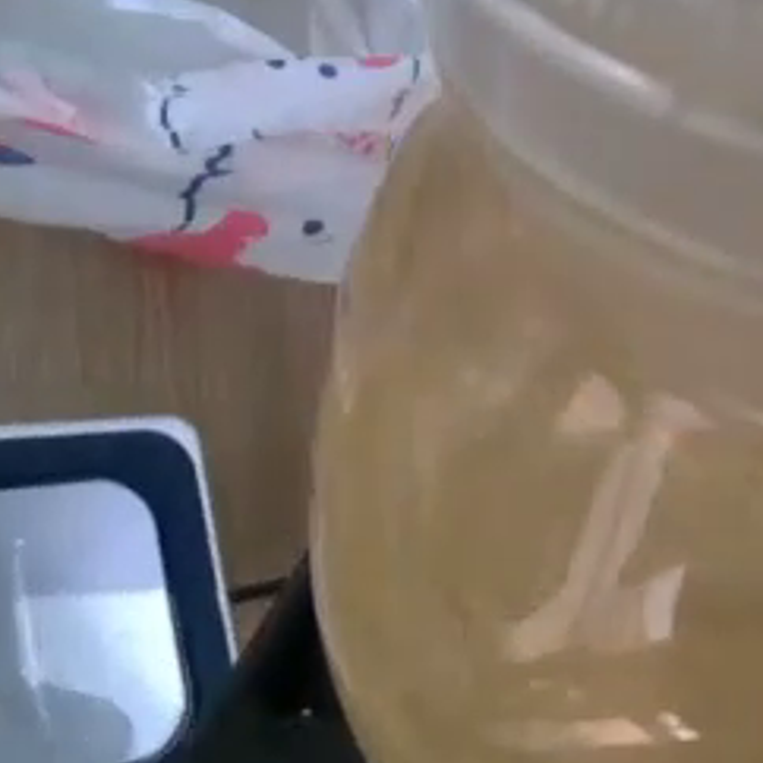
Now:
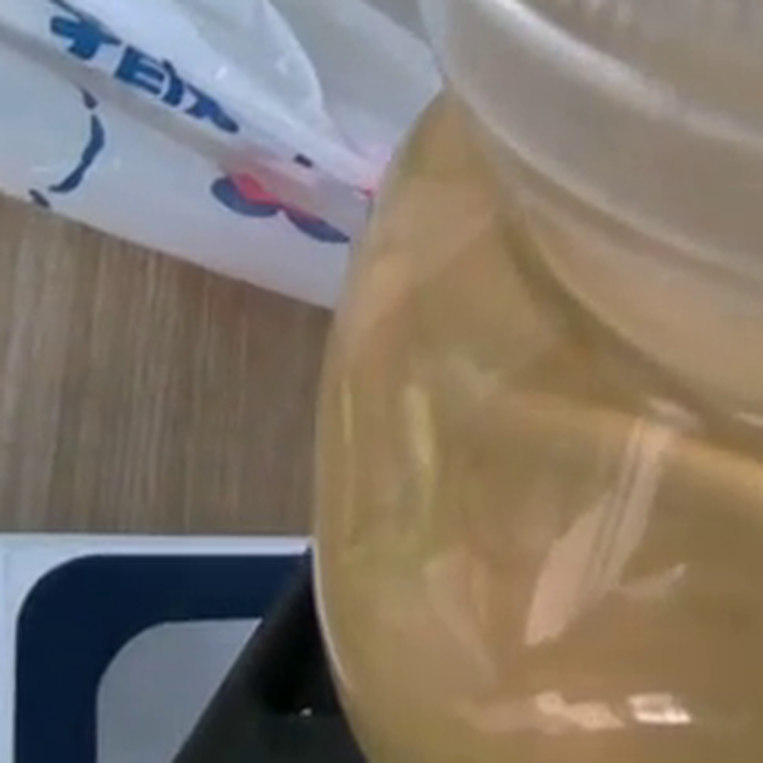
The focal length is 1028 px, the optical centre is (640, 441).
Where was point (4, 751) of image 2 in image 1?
out of view
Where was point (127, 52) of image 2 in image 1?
out of view
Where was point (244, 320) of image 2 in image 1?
out of view
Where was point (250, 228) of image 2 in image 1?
out of view
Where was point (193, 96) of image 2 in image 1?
out of view
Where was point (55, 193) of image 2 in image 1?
out of view
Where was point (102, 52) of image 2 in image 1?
out of view
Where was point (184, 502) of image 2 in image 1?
out of view
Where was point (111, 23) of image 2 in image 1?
out of view
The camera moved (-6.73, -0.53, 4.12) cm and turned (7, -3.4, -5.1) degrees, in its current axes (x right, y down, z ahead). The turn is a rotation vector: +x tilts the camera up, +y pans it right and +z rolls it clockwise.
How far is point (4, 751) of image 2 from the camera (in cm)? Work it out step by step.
Same point in image 1: out of view, so can't triangulate
Estimated depth ≈ 14.9 cm
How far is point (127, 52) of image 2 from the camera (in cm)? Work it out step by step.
Same point in image 1: out of view, so can't triangulate
Estimated depth ≈ 18.2 cm
